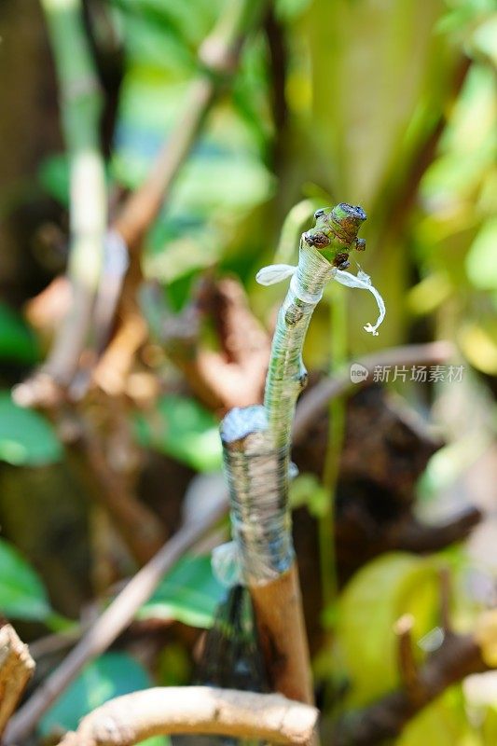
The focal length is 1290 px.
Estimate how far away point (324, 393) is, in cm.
62.3
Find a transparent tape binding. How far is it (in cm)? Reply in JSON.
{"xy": [254, 501], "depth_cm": 46.0}
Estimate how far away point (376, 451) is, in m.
0.65
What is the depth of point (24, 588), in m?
0.62
